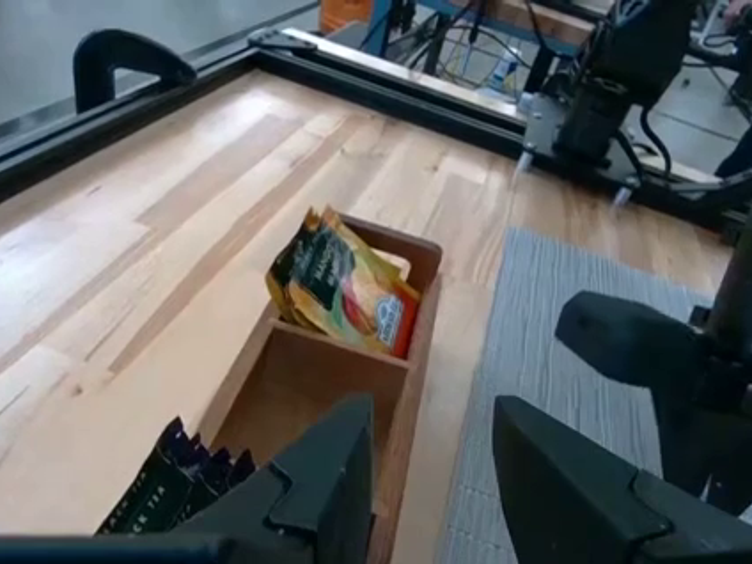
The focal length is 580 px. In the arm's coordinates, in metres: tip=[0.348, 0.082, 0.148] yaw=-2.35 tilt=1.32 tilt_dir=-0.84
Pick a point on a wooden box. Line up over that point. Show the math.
Wooden box: at (424, 337)
Spot straight below the gripper: below the picture
Error right in the picture ≈ 0.026 m
Error up in the picture ≈ 0.145 m
Picture right, in the arm's axes = (cos(yaw), sin(yaw)) = (cos(-2.35), sin(-2.35)) = (-0.703, -0.711)
Picture up, in the arm's axes = (-sin(yaw), cos(yaw)) = (0.711, -0.703)
Move = error right * picture right + error up * picture up = 0.026 * (-0.703, -0.711) + 0.145 * (0.711, -0.703) = (0.085, -0.120) m
New position = tip + move = (0.348, 0.082) + (0.085, -0.120) = (0.433, -0.038) m
Distance to move = sqrt(0.085^2 + (-0.120)^2) = 0.147 m
Already lined up (within 0.02 m)? 0.147 >= 0.02, so no
